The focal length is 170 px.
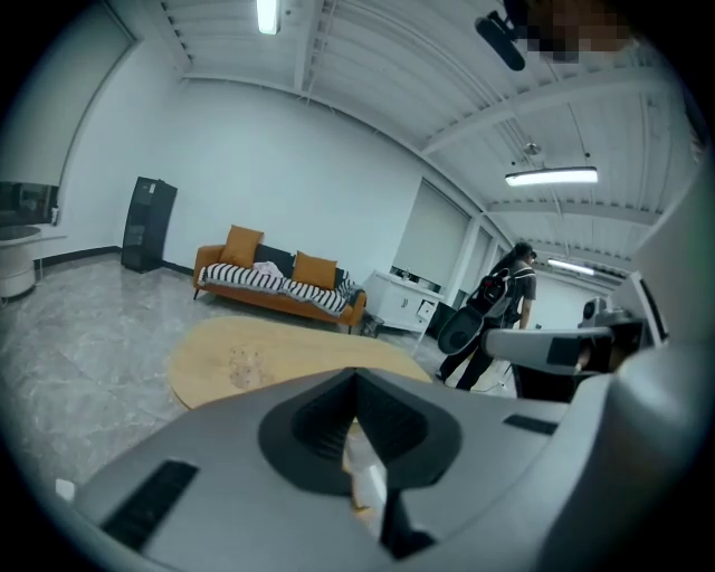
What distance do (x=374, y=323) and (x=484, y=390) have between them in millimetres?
1581

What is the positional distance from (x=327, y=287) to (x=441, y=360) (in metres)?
1.796

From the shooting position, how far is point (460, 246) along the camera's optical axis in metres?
3.128

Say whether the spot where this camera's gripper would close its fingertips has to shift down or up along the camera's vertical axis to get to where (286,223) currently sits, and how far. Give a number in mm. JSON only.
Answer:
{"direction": "up", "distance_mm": 799}

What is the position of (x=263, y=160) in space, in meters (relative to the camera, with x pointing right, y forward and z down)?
(-1.098, 1.581, -1.491)

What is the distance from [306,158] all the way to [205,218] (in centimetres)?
143.0

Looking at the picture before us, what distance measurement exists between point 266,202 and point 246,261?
0.760m

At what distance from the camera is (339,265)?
223.3 centimetres

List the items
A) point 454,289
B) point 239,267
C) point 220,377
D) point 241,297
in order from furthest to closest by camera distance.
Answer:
point 454,289 → point 239,267 → point 241,297 → point 220,377

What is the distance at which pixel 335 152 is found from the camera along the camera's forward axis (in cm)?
183.4

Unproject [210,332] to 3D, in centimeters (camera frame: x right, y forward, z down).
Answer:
(-50.2, 46.7, 16.3)

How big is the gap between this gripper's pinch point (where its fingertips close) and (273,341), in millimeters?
594

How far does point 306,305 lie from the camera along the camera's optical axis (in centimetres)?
153.7

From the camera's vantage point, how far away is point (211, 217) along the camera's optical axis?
154.9 centimetres

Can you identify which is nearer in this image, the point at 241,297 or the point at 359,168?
the point at 241,297

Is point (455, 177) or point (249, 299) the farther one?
point (455, 177)

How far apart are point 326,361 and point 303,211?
6.086ft

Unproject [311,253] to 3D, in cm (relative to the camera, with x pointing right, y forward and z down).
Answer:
(-56.3, 207.6, -41.2)

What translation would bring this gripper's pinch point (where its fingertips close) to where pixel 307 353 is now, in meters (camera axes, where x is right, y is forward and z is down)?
(-0.188, 0.488, 0.204)

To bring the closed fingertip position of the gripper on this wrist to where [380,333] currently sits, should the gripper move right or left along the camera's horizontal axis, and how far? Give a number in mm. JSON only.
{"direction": "right", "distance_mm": 333}

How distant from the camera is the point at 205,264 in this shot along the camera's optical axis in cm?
119.9

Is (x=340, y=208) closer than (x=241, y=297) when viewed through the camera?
No

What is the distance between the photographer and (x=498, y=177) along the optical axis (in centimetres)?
188.9

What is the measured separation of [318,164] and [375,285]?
174.0 cm

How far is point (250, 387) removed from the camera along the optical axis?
35.5cm

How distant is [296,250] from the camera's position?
2.010 metres

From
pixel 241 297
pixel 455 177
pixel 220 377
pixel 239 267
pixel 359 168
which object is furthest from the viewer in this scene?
pixel 455 177
